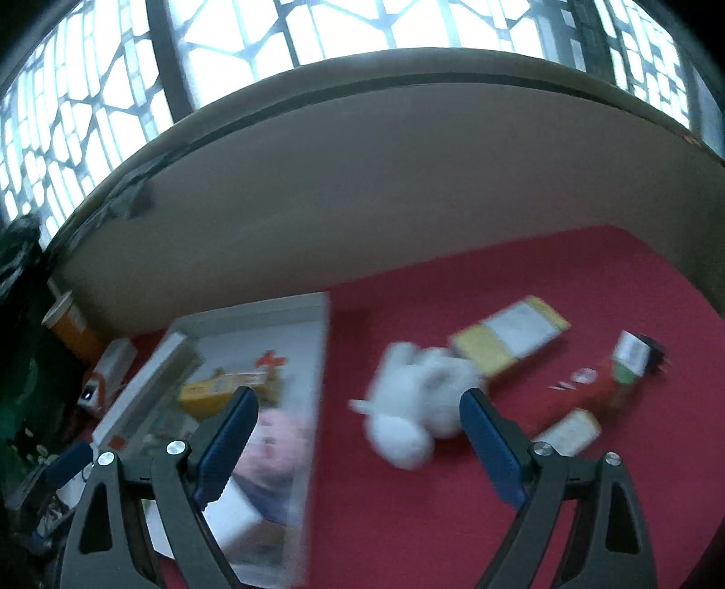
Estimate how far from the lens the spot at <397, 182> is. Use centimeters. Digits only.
32.2

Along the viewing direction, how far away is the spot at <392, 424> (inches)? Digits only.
7.1

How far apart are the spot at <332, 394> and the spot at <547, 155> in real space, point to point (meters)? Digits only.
0.443

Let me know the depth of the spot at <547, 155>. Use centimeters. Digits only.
29.7

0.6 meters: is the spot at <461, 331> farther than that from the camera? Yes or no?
no

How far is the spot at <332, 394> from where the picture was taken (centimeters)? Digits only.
26.4

